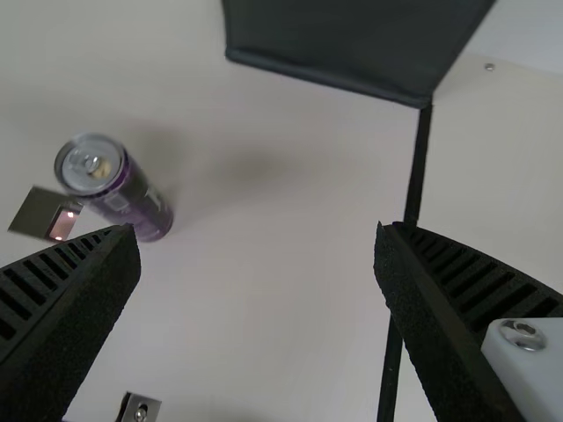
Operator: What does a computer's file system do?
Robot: It organises how files are stored and found on a storage device.
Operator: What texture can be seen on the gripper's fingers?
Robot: Parallel ridges
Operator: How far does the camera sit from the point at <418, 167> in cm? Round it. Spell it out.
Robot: forty-five centimetres
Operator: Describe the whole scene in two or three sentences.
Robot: The camera looks down past two dark, ridged gripper fingers at a pale, mostly empty surface. A purple drink can stands on the left, with a small metallic piece beside it. A dark object sits at the top, and a black line runs down the right side of the surface.
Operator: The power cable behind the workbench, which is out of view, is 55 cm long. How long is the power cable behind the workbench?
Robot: 55 cm
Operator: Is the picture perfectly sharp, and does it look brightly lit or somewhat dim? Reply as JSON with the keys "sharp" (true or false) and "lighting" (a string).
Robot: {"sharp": false, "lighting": "somewhat dim"}
